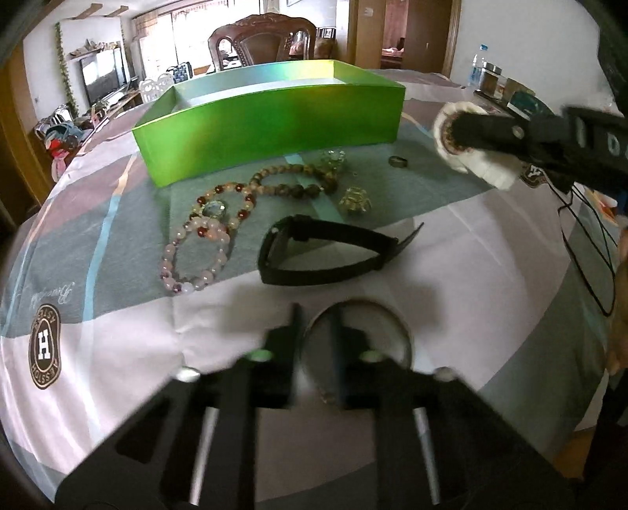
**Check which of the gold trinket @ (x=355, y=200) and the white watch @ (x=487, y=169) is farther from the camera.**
The gold trinket.

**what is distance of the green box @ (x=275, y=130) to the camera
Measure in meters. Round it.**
0.20 m.

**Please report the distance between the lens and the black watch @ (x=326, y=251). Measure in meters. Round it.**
0.16 m.

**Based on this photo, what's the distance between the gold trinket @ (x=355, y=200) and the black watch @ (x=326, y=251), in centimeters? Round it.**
5 cm.

